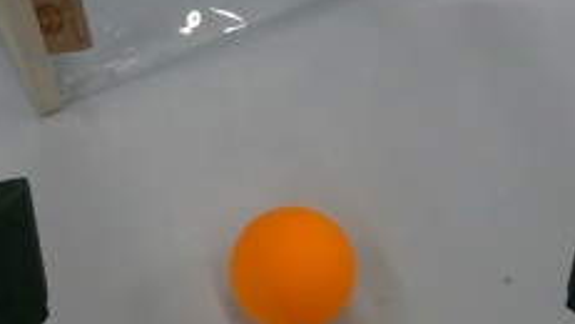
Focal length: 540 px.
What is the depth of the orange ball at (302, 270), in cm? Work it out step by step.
Actual size ≈ 3.7 cm
Edge pixels: (232, 270), (354, 270)
Apparent size = 354 − 232 = 122 px
Depth = focal length × actual size ÷ apparent size = 540 × 3.7 ÷ 122 = 16.4 cm
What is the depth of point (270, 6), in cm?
25.4
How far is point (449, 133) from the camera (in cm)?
21.8
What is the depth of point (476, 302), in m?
0.186
